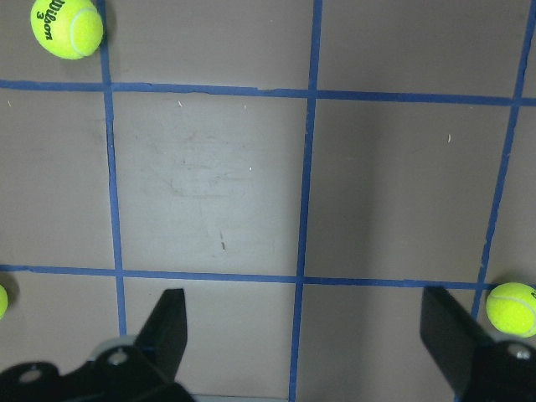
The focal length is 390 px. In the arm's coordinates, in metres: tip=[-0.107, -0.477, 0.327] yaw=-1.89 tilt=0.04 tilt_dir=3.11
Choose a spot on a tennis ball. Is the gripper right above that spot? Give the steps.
Tennis ball: at (68, 28)
Spot straight below the gripper: (287, 167)
Error right in the picture: about -0.213 m
Error up in the picture: about 0.150 m
Picture right, in the arm's axes = (cos(yaw), sin(yaw)) = (cos(-1.89), sin(-1.89)) = (-0.314, -0.949)
Picture up, in the arm's axes = (-sin(yaw), cos(yaw)) = (0.949, -0.314)
Move = error right * picture right + error up * picture up = -0.213 * (-0.314, -0.949) + 0.150 * (0.949, -0.314) = (0.209, 0.155) m
New position = tip + move = (-0.107, -0.477) + (0.209, 0.155) = (0.102, -0.322) m
Distance to move = sqrt(0.209^2 + 0.155^2) = 0.260 m
Lined up (within 0.02 m)? 0.260 >= 0.02, so no
